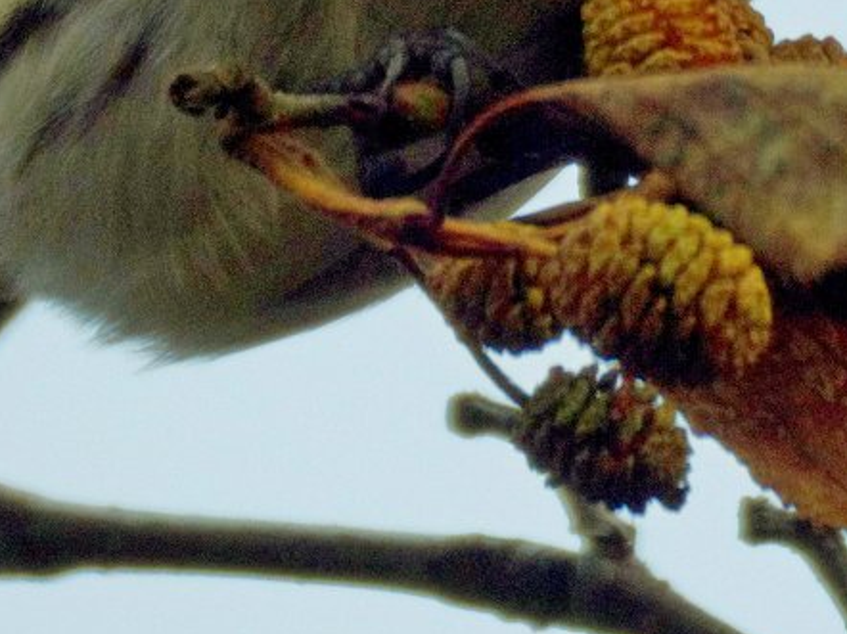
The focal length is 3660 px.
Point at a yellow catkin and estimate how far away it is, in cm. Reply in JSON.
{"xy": [658, 290], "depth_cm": 24.4}
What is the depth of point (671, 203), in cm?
24.6
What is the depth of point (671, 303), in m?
0.244
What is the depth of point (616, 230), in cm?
24.5
